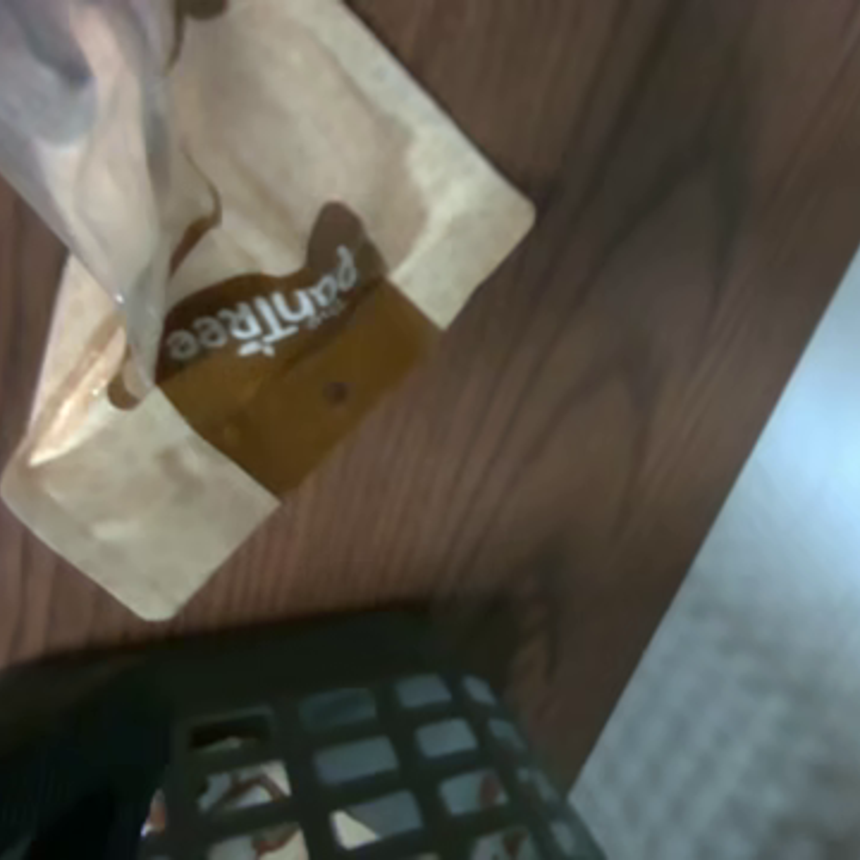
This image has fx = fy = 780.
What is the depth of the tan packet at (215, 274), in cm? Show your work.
True size ≈ 14.1 cm
Edges: (3, 495), (407, 75)
Size in the image = √((407 − 3)² + (495 − 75)²) = 583 px
Distance from the camera = focal length × true size ÷ size in the image = 780 × 14.1 ÷ 583 = 18.9 cm
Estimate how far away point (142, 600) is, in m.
0.177
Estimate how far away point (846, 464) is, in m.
0.342
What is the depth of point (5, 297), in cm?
19.7
